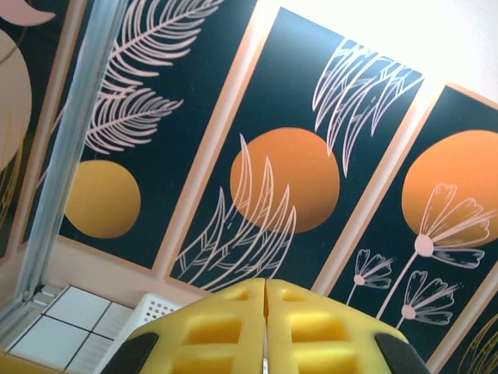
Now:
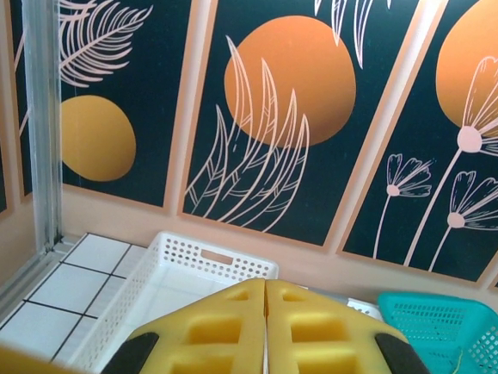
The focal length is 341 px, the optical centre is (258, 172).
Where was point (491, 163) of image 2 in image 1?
[439, 266]
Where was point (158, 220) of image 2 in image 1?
[144, 281]
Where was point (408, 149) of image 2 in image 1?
[375, 247]
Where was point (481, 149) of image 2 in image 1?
[432, 254]
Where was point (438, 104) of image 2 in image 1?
[402, 214]
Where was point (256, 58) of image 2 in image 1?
[262, 155]
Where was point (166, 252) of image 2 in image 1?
[147, 313]
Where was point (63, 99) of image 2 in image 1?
[81, 160]
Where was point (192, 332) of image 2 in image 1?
on the gripper
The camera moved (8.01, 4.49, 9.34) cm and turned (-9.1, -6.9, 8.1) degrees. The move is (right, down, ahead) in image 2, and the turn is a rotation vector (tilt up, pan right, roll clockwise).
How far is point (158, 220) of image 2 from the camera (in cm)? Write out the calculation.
Same point in image 1: (144, 281)
Lens distortion: small
Corrected for the turn = (144, 281) rotated by (9.1, 6.9, -8.1) degrees = (203, 233)
Parallax in x = 203 - 158 = 45 px
Pixels from centre = 203 - 258 = -55 px
Depth = (focal length · move right - pixels from centre · move ahead) / parallax = (341 · 8.01 - (-55) · 9.34) / 45 = (2731.41 - (-513.7)) / 45 = 3245.11 / 45 = 72.1 cm
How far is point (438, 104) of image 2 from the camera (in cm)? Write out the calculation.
Same point in image 1: (402, 214)
Lens distortion: small
Corrected for the turn = (402, 214) rotated by (9.1, 6.9, -8.1) degrees = (454, 136)
Parallax in y = 136 - 104 = 32 px
Pixels from centre = 136 - 172 = -36 px
Depth = (focal length · move down - pixels from centre · move ahead) / parallax = (341 · 4.49 - (-36) · 9.34) / 32 = (1531.09 - (-336.24)) / 32 = 1867.33 / 32 = 58.4 cm
